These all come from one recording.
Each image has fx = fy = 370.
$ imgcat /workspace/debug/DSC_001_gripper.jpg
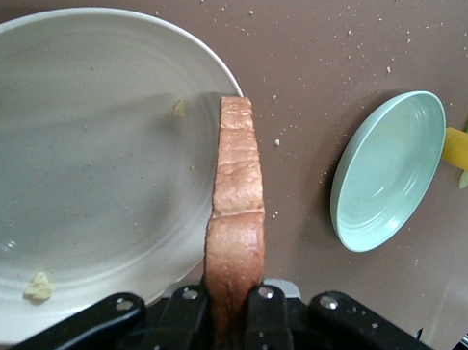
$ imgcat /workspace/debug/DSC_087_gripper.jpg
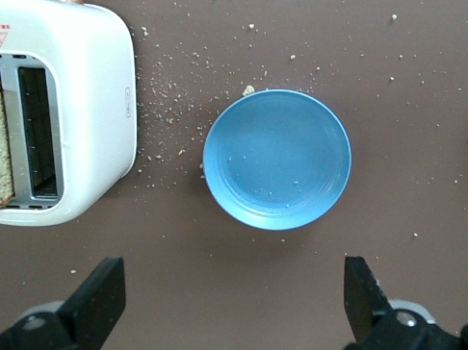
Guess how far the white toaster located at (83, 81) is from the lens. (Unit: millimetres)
349 millimetres
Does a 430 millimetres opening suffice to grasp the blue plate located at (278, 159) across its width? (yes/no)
Yes
